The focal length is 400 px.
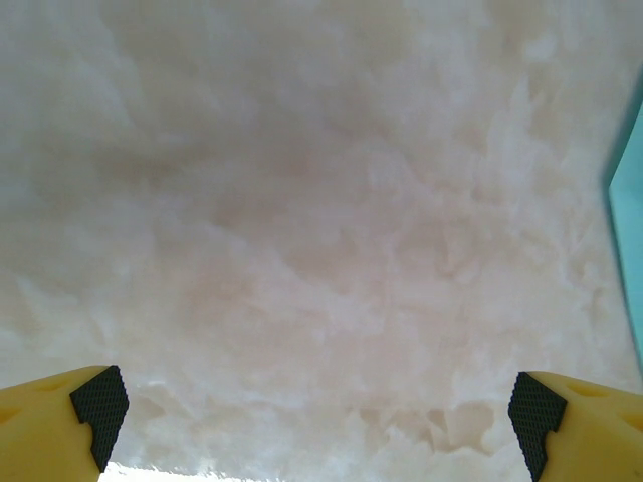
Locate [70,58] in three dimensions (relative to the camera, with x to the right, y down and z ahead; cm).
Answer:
(-9.2, -7.0, 14.8)

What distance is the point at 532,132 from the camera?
0.693 feet

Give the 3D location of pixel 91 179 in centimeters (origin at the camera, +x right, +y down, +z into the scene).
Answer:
(-8.5, -2.5, 15.0)

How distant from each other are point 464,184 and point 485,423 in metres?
0.123

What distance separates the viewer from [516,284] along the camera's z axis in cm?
20.8

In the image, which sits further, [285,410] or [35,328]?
[285,410]

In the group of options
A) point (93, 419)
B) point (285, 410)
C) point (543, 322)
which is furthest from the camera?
point (543, 322)

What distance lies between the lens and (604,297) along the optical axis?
22.7 centimetres

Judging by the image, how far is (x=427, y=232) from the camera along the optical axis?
19.2 centimetres

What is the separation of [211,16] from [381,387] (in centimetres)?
17.9

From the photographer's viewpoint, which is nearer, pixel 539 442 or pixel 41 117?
pixel 539 442

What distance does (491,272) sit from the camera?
0.203m

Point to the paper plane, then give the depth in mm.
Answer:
[630,261], 231 mm

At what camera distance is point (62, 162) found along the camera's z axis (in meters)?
0.147

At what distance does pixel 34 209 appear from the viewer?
0.472ft

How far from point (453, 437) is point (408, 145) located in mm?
147

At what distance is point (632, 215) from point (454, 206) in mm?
118

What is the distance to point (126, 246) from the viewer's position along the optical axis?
0.153m
